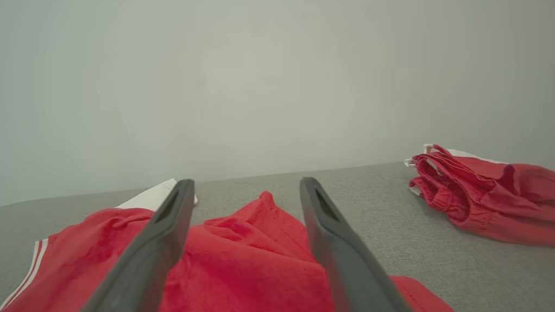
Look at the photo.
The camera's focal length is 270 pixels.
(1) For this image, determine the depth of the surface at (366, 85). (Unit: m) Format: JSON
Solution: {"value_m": 0.556}
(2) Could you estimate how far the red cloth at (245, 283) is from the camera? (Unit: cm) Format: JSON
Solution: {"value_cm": 22.2}
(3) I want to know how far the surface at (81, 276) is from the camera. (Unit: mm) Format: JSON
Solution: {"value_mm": 251}
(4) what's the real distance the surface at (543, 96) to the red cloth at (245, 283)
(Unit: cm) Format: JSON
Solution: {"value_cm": 68.5}
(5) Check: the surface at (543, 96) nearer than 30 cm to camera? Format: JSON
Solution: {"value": false}
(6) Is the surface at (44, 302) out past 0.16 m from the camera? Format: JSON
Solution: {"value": true}
